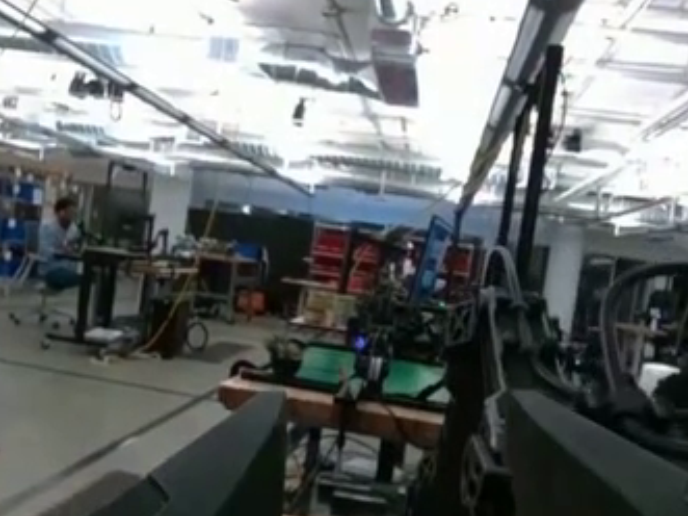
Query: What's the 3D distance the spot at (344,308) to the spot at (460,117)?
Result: 3.94 m
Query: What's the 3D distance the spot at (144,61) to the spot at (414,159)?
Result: 2.45 m
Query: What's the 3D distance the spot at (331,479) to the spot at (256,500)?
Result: 2.77 m
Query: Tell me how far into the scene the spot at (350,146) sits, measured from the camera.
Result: 6.07 m
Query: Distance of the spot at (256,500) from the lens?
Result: 0.08 m
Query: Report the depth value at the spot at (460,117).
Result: 5.92 m
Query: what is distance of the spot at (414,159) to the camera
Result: 6.04 m
